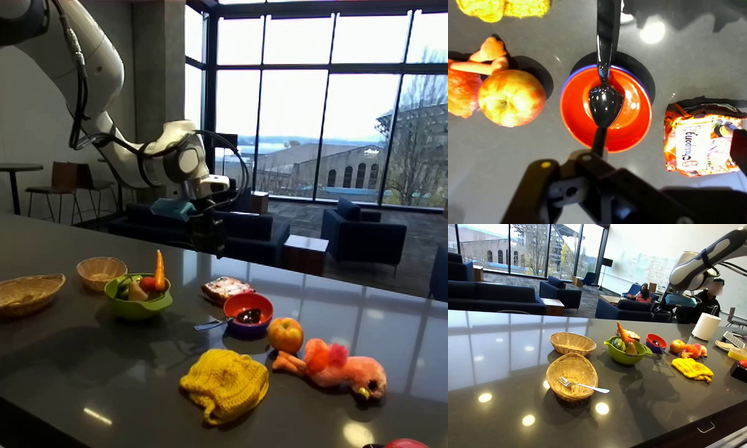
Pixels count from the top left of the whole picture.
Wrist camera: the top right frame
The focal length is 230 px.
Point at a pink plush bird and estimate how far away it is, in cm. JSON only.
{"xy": [452, 87], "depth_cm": 33.2}
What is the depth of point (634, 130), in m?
0.370
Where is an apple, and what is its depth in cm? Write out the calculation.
Location: (512, 97)
Endpoints: (489, 119), (533, 75)
Span in pixels = sqrt((533 - 489)^2 + (119 - 75)^2) = 62 px
True span ≈ 8.8 cm
Distance from the camera = focal length * true span / span in pixels = 230 * 8.8 / 62 = 32.6 cm
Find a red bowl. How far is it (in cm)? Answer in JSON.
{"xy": [628, 138], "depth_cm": 36.9}
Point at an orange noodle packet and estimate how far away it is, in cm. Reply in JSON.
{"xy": [694, 150], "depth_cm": 39.8}
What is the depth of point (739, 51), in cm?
33.3
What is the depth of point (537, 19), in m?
0.328
